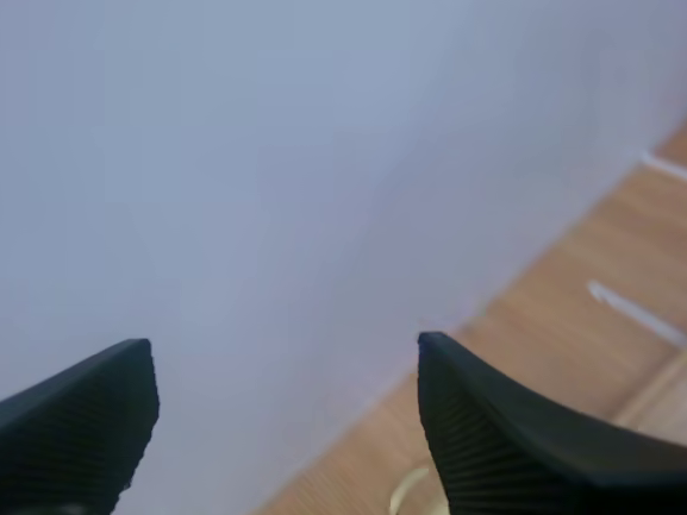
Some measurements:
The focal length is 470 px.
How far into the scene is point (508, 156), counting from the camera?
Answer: approximately 37.4 centimeters
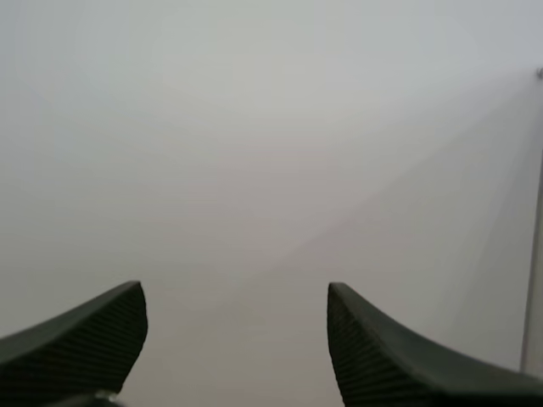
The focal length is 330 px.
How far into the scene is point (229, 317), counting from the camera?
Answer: approximately 43.5 centimeters
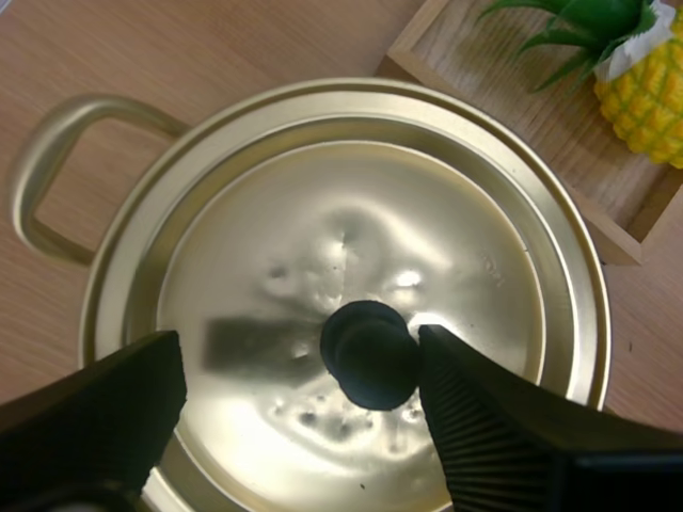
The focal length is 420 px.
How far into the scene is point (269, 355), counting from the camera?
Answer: approximately 12.8 centimeters
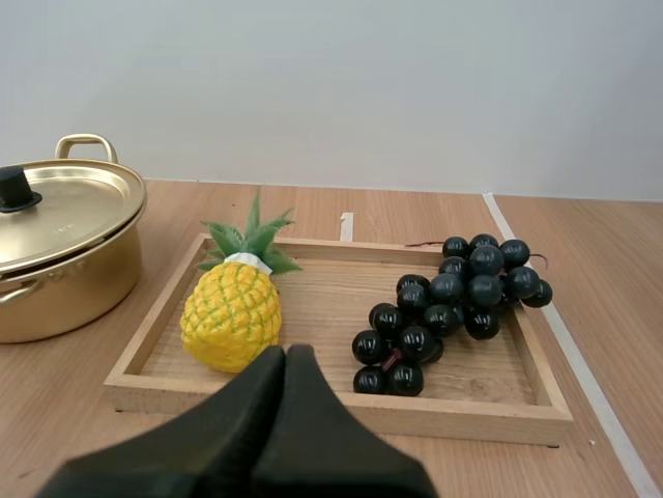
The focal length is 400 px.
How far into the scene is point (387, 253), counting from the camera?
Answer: approximately 34.7 centimeters
